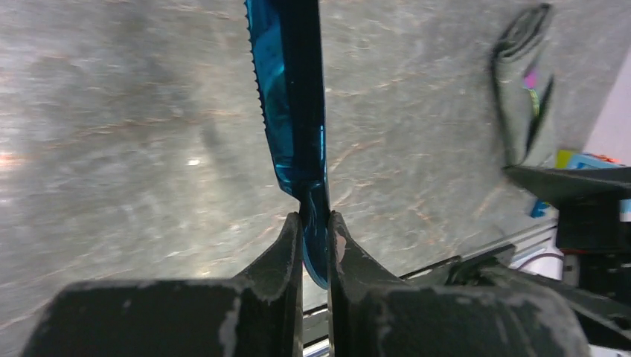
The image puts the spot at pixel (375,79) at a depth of 25cm.
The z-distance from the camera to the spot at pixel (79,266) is 18cm.
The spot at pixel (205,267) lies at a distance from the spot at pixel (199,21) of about 16cm.
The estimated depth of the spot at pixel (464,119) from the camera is 35cm.
